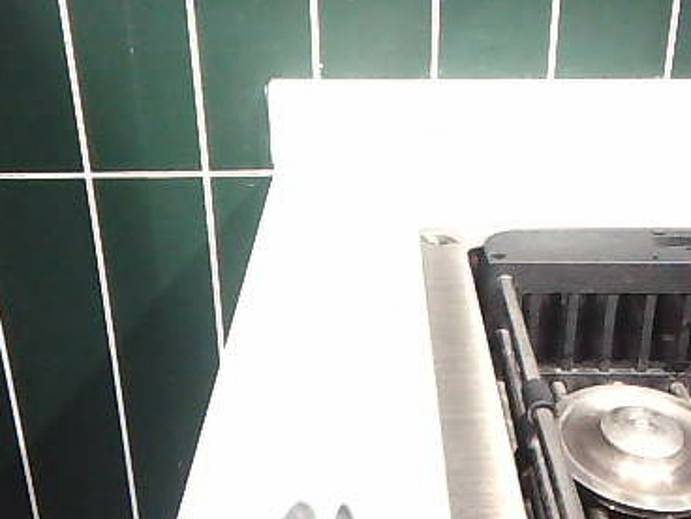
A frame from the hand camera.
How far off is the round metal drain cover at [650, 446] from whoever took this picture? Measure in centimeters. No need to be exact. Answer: Its depth is about 38 cm.
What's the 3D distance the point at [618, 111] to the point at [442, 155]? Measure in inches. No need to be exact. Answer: ~5 in
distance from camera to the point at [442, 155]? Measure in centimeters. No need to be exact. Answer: 56 cm from the camera.
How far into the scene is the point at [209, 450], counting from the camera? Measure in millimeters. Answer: That's 311 mm.
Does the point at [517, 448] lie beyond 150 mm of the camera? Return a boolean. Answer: True
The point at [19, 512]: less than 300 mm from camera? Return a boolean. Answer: False
